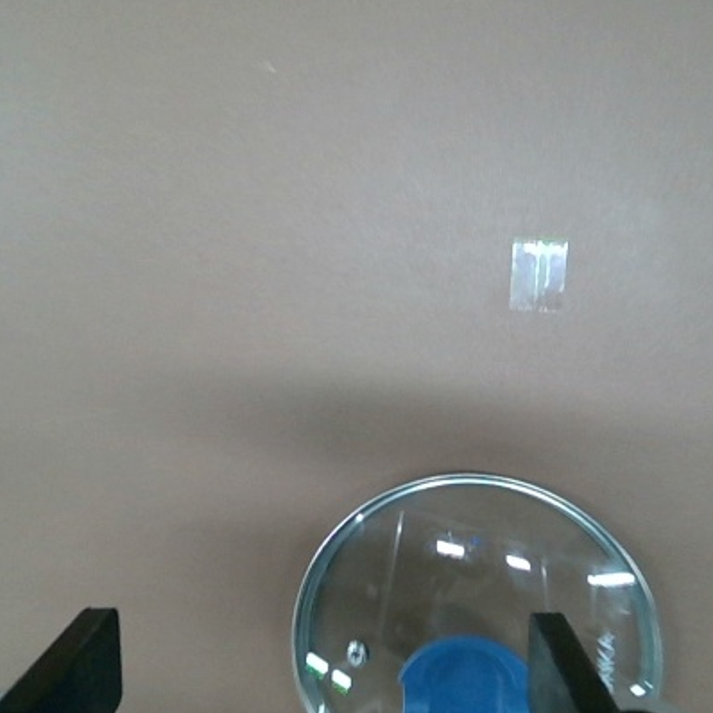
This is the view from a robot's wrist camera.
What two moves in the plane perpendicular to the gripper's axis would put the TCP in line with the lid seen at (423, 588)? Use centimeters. 3.5cm right, then 5.9cm down
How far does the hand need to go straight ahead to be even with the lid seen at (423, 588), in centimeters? roughly 16.0cm
